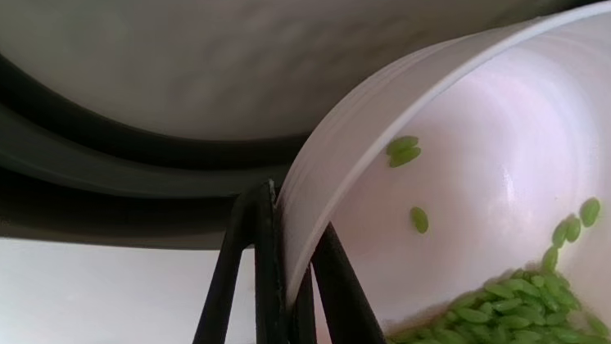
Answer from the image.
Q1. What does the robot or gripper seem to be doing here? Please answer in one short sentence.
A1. It seems to be gripping the rim of a container, perhaps to move it or tip it.

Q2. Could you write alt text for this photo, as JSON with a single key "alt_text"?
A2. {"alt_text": "Close-up of dark gripper fingers at the rim of a pale bowl holding many small green oval pieces."}

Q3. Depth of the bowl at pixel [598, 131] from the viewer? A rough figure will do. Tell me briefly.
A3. 166 mm or so.

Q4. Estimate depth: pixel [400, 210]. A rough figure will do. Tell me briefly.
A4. About 172 mm from the camera.

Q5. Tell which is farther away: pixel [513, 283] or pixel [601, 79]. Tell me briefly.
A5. Looks like pixel [513, 283].

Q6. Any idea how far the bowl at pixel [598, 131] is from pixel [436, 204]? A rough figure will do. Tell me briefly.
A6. Roughly 47 mm.

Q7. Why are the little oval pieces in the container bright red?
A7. They're green, not red.

